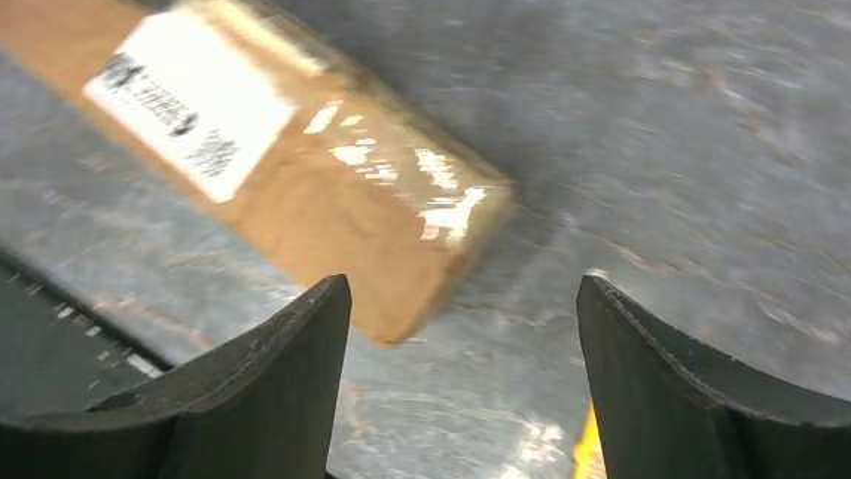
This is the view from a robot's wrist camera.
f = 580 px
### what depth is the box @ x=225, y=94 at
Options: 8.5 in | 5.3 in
8.5 in

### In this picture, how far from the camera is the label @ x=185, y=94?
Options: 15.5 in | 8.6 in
8.6 in

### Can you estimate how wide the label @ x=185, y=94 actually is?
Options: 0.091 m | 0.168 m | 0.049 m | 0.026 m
0.049 m

